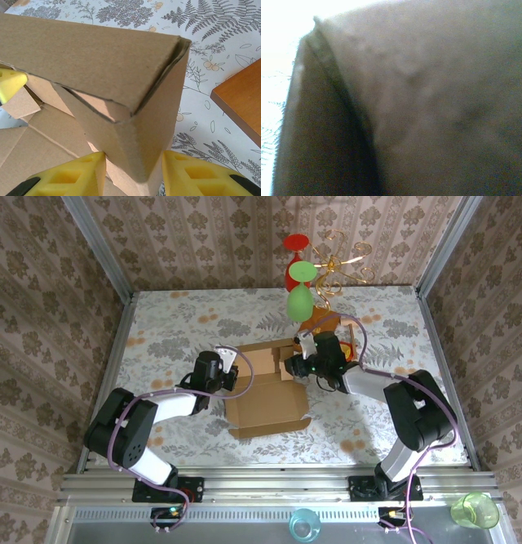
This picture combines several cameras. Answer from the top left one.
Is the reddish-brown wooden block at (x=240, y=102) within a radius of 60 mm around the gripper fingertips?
no

